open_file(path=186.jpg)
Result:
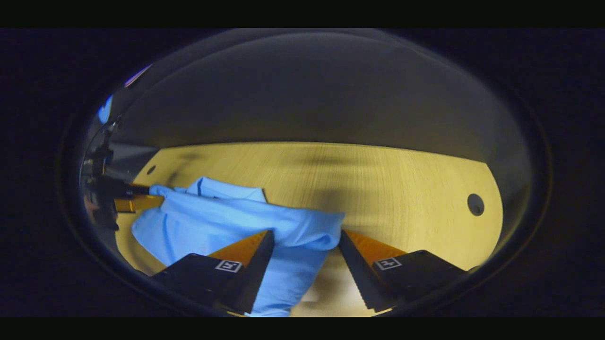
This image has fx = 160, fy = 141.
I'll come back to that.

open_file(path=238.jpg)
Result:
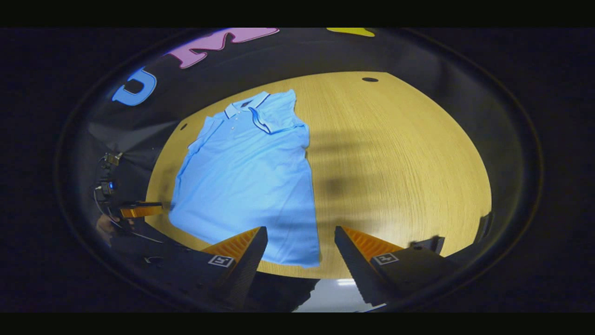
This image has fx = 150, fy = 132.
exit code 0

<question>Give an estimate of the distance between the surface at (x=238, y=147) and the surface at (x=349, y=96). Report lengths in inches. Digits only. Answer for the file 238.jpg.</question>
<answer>12.9</answer>
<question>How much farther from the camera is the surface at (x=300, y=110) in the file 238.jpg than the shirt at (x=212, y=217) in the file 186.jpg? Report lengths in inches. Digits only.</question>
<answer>6.9</answer>
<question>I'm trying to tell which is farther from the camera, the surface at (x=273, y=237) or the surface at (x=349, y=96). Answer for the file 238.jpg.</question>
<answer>surface at (x=349, y=96)</answer>
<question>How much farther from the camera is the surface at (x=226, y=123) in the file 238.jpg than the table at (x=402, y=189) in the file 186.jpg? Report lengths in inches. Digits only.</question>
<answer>10.0</answer>
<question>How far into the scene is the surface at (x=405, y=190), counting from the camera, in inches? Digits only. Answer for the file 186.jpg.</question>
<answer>6.3</answer>
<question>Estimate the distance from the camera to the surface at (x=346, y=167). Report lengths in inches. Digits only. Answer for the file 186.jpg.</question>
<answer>7.9</answer>
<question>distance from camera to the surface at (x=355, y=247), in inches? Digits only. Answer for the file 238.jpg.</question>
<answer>3.8</answer>
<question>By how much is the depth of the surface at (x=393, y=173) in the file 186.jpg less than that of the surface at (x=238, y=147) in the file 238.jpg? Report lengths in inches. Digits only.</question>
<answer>6.1</answer>
